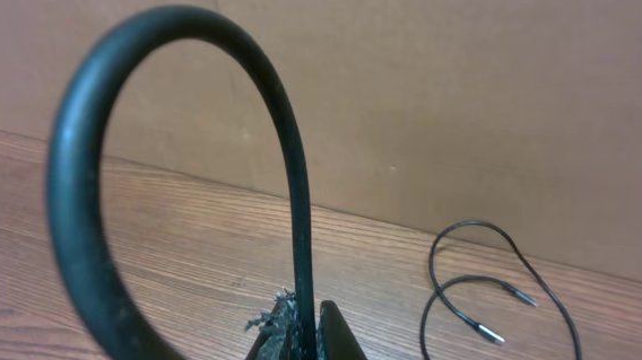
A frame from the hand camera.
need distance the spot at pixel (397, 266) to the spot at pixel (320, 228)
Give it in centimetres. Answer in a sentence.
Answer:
The distance from the spot at pixel (397, 266) to the spot at pixel (320, 228) is 11.7 cm.
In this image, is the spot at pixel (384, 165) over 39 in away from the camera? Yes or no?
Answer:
no
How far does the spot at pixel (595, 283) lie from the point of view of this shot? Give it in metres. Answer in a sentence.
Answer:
The camera sees the spot at pixel (595, 283) at a depth of 0.467 m.
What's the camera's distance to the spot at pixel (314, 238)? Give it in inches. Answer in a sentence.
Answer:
The z-distance from the camera to the spot at pixel (314, 238) is 20.1 in.
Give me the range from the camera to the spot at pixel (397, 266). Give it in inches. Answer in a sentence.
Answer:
Along the camera's viewing axis, the spot at pixel (397, 266) is 19.0 in out.
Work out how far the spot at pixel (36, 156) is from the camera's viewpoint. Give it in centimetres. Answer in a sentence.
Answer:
The spot at pixel (36, 156) lies at roughly 61.5 cm from the camera.
